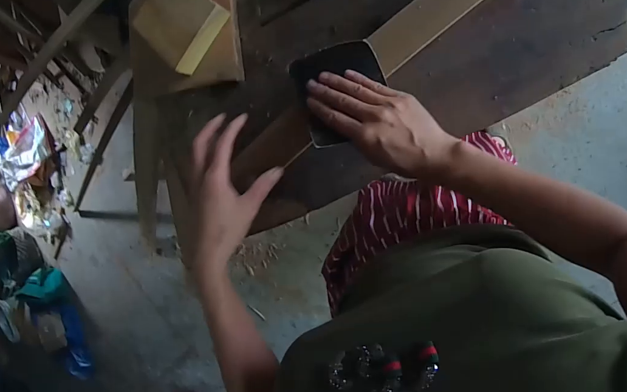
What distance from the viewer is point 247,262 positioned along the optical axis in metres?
1.495

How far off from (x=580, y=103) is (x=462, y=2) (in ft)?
3.414

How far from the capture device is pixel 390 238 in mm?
414

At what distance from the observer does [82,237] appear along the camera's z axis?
1754mm

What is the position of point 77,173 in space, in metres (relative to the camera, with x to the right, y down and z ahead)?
(-1.258, -0.064, 1.681)

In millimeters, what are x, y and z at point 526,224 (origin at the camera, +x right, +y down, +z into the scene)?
(201, 32, 317)

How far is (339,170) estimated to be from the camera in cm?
47.2

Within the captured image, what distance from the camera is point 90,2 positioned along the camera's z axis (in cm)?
58.6

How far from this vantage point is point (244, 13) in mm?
475

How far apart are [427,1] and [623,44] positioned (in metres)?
0.290

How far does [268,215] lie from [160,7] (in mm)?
323

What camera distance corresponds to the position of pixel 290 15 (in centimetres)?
45.6

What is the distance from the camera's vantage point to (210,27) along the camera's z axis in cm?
44.0

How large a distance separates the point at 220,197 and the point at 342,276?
0.179 meters

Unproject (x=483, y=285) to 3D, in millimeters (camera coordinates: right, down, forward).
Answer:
(95, 54, 195)

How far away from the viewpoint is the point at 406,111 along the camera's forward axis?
0.362 metres
